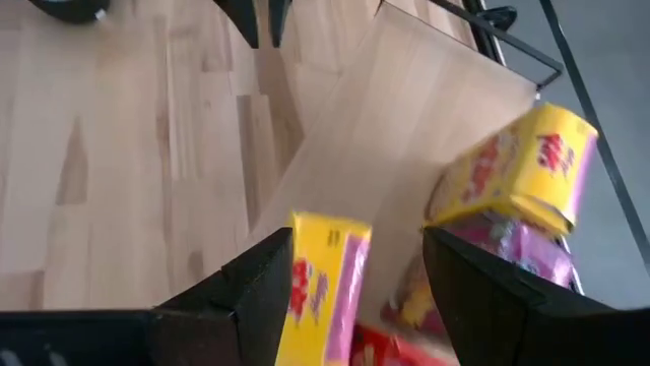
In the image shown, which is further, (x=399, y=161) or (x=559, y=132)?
(x=399, y=161)

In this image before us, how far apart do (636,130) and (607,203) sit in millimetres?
510

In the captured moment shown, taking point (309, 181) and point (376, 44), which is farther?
point (376, 44)

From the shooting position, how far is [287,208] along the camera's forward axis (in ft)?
0.924

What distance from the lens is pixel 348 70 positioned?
1.091ft

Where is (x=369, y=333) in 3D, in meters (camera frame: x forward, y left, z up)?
(0.177, -0.021, -0.081)

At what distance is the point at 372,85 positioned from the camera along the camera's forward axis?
0.332 m

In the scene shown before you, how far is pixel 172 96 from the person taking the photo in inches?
17.40

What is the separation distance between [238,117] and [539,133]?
364mm

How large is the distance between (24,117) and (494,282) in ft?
1.761

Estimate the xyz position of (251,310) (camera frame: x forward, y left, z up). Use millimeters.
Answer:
(66, 16, -25)

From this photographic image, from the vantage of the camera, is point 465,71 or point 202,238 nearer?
point 465,71

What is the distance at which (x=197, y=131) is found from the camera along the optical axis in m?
0.435

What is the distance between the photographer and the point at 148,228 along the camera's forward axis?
1.281 feet

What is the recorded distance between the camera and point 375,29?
1.151 feet

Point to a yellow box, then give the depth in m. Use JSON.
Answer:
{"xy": [325, 295], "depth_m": 0.147}

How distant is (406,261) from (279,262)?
0.724ft

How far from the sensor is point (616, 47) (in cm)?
193.2
